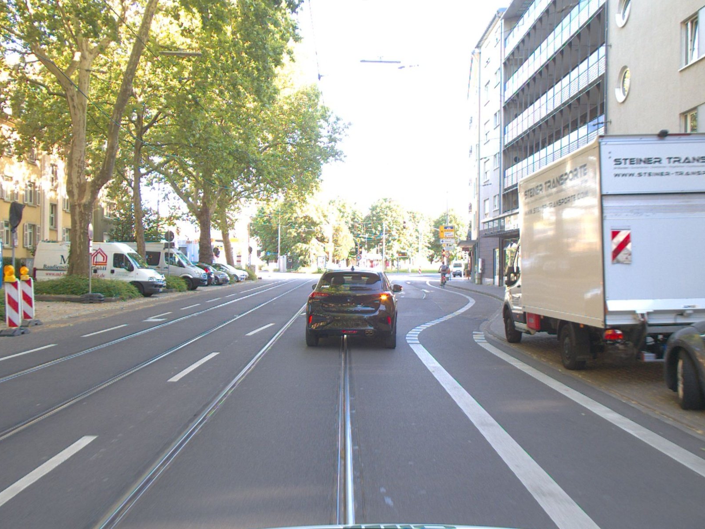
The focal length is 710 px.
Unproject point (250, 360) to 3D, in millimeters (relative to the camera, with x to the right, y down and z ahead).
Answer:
(-1618, 1454, 11323)

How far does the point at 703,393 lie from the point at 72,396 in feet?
23.2

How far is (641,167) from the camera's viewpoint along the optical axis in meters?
9.23

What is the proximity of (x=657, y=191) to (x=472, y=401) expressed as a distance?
12.2ft

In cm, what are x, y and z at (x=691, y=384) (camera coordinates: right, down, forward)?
(367, 124, 767)

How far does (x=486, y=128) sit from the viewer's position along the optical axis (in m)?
53.5

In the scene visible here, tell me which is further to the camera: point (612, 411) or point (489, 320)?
point (489, 320)

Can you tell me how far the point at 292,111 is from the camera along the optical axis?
54016 millimetres

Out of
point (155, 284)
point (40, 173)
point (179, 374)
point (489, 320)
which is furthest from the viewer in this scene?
point (40, 173)

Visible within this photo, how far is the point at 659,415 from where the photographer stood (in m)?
7.51

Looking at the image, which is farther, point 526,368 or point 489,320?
point 489,320

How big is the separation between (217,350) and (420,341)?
4.12 metres

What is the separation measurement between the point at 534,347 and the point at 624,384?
4447mm

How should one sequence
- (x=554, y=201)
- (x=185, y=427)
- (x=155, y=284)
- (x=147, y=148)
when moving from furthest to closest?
(x=147, y=148), (x=155, y=284), (x=554, y=201), (x=185, y=427)

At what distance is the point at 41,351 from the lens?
40.8 feet

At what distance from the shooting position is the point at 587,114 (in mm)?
36400

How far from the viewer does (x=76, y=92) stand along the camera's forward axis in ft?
96.1

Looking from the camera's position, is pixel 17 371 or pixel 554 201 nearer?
pixel 17 371

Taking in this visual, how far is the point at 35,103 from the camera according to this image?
35.1 meters

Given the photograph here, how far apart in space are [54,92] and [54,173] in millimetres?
22120

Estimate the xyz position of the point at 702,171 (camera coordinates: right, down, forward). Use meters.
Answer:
(4.57, -1.16, 9.24)

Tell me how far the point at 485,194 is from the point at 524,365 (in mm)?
42936

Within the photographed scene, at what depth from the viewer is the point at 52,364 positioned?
35.7ft
